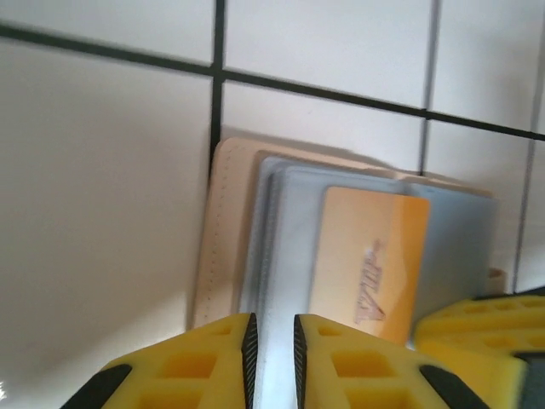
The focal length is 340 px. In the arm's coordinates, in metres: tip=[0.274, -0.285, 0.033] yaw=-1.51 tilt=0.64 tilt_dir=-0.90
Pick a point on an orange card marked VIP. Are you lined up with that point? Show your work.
Orange card marked VIP: pixel (373, 230)
Spot straight below the gripper: (241, 302)
Offset right in the image ~ 0.051 m
Offset up in the image ~ 0.021 m
Image right, in the arm's axes = (cos(yaw), sin(yaw)) = (cos(-1.51), sin(-1.51)) = (0.061, -0.998)
Image up, in the arm's axes = (-sin(yaw), cos(yaw)) = (0.998, 0.061)
Move = offset right * image right + offset up * image up = 0.051 * (0.061, -0.998) + 0.021 * (0.998, 0.061) = (0.024, -0.050) m
New position = tip + move = (0.274, -0.285) + (0.024, -0.050) = (0.298, -0.335) m
Length of the move = sqrt(0.024**2 + (-0.050)**2) = 0.055 m
Lined up (within 0.02 m)? 0.055 >= 0.02, so no
